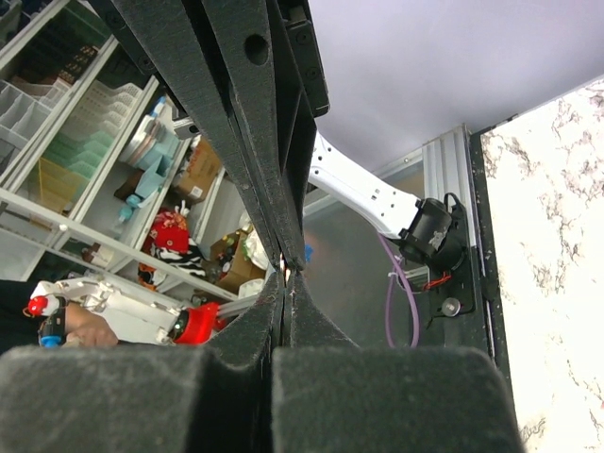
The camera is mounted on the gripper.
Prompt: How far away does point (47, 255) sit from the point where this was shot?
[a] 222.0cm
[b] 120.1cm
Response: [a] 222.0cm

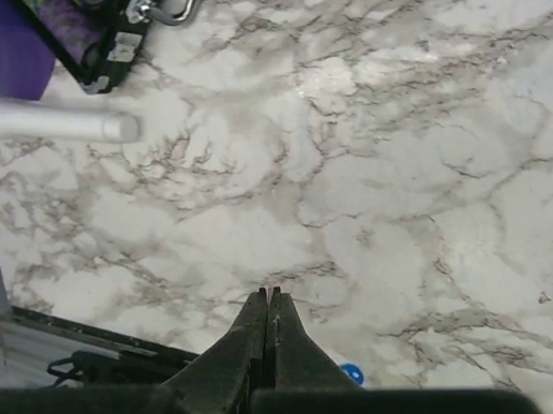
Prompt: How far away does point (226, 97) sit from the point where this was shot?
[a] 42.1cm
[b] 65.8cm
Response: [a] 42.1cm

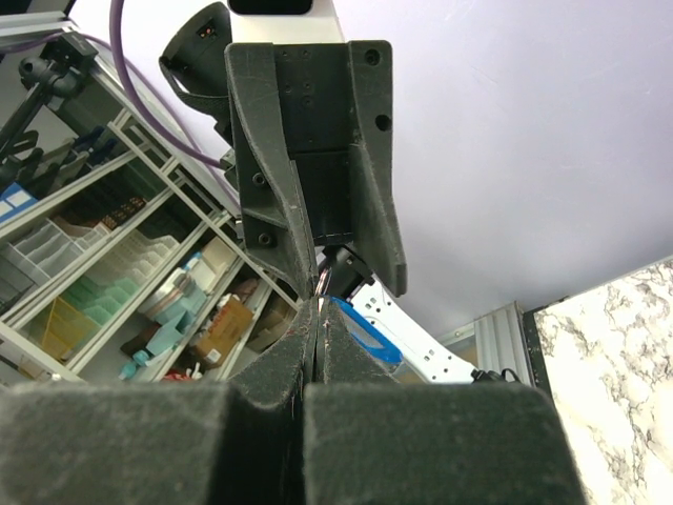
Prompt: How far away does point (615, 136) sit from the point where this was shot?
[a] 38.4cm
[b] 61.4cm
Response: [b] 61.4cm

